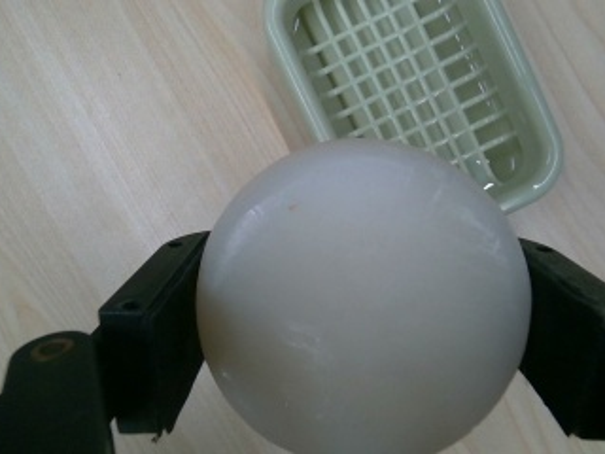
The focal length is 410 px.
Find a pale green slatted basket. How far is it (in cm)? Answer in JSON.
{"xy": [407, 70], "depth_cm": 17.7}
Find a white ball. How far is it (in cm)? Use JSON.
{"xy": [363, 280], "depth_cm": 7.2}
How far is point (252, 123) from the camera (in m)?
0.191
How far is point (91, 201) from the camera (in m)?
0.195
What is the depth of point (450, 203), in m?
0.072
